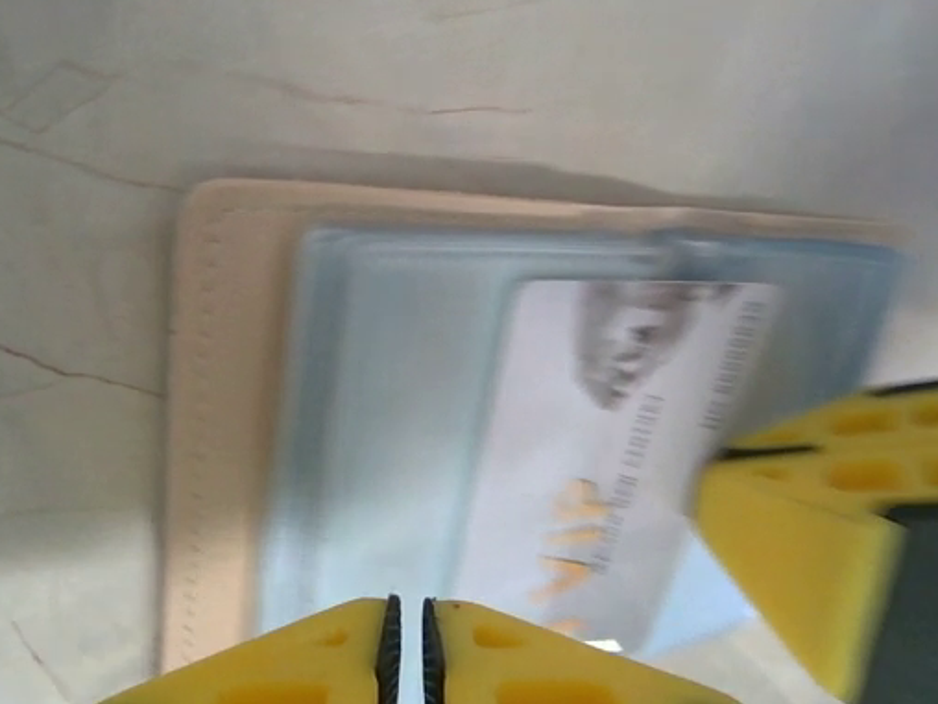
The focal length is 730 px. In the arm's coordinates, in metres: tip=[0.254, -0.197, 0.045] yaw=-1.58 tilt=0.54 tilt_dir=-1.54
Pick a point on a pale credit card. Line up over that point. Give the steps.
Pale credit card: pixel (621, 379)
Spot straight below the gripper: (339, 545)
Gap right in the picture ~ 0.051 m
Gap up in the picture ~ 0.016 m
Picture right, in the arm's axes = (cos(yaw), sin(yaw)) = (cos(-1.58), sin(-1.58)) = (-0.009, -1.000)
Picture up, in the arm's axes = (-sin(yaw), cos(yaw)) = (1.000, -0.009)
Move = gap right * picture right + gap up * picture up = 0.051 * (-0.009, -1.000) + 0.016 * (1.000, -0.009) = (0.016, -0.051) m
Target = tip + move = (0.254, -0.197) + (0.016, -0.051) = (0.270, -0.248) m
Distance to move = sqrt(0.016**2 + (-0.051)**2) = 0.053 m
Lined up to begin with (within 0.02 m)? 0.053 >= 0.02, so no
